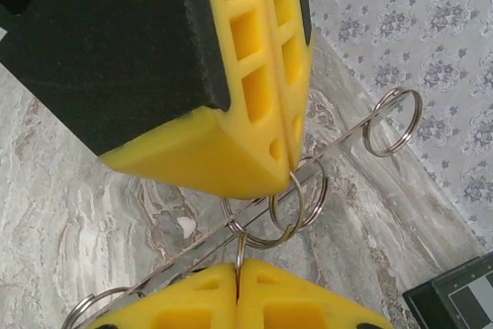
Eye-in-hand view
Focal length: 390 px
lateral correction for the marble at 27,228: left
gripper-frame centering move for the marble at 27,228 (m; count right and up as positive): [-0.167, -0.130]
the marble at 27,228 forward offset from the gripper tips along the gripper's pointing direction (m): 0.182
